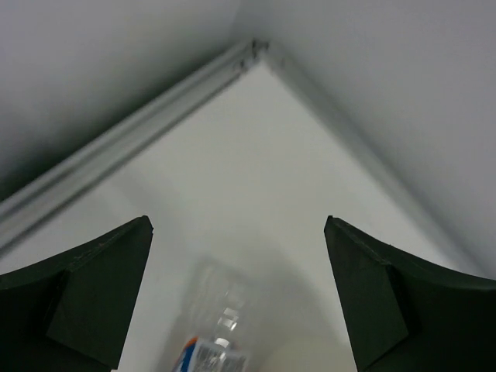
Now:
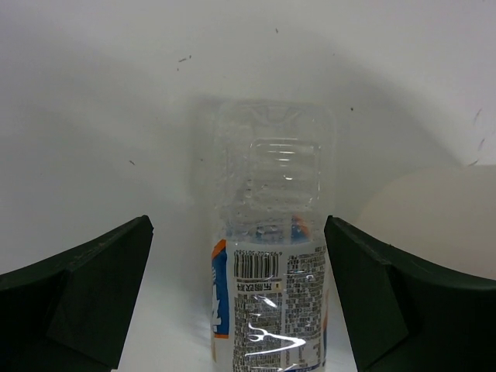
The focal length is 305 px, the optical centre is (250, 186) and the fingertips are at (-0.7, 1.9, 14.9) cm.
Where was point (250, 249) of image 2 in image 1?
[208, 346]
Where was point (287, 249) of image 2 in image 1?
[226, 352]
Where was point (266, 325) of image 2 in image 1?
out of view
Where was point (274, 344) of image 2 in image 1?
out of view
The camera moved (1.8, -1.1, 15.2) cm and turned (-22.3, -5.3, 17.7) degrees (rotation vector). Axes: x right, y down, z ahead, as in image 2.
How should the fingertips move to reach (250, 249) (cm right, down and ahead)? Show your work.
Match in image 1: (208, 346)
Lens distortion: too large to triangulate
Depth ~ 15.7 cm
Right of the camera = (x - centre x) * depth / focal length = (250 - 250) * 15.7 / 305 = 0.0 cm
Down from the camera = (y - centre y) * depth / focal length = (249 - 186) * 15.7 / 305 = 3.2 cm
From the fingertips = (right, down, depth) - fingertips = (0.0, 3.2, 15.7) - (-0.7, 1.9, 14.9) = (0.7, 1.3, 0.8) cm
Between the fingers? maybe
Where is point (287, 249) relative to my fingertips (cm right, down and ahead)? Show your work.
Match in image 1: (226, 352)
Lens distortion: too large to triangulate
Depth ~ 15.7 cm
Right of the camera = (x - centre x) * depth / focal length = (287 - 250) * 15.7 / 305 = 1.9 cm
Down from the camera = (y - centre y) * depth / focal length = (249 - 186) * 15.7 / 305 = 3.2 cm
From the fingertips = (right, down, depth) - fingertips = (1.9, 3.2, 15.7) - (-0.7, 1.9, 14.9) = (2.6, 1.3, 0.8) cm
Between the fingers? maybe
